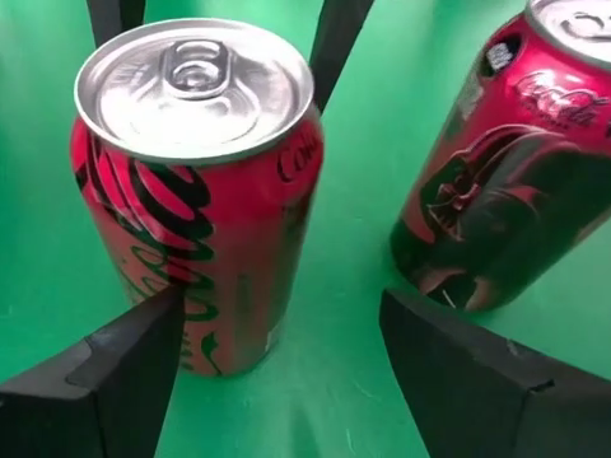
I'm teleoperating. How do I nudge the gripper in its own frame to get to the can at 197,141? Answer in a sentence.
Answer:
The TCP reaches the can at 197,141 after a tool-frame translation of 2.0 centimetres to the left, 4.4 centimetres up and 1.1 centimetres back.
